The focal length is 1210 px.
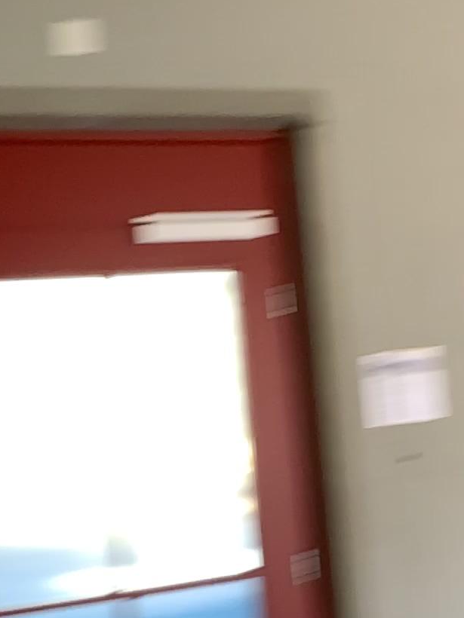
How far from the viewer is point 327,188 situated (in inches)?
138

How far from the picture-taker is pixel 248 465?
11.3ft

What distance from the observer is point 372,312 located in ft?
11.5

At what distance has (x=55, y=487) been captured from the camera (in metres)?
3.28

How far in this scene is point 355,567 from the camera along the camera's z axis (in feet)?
11.2

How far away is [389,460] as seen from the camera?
3.48 metres

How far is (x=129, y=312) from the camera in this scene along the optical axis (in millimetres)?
3386

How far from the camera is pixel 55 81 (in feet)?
10.8

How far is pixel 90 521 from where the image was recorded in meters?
3.29
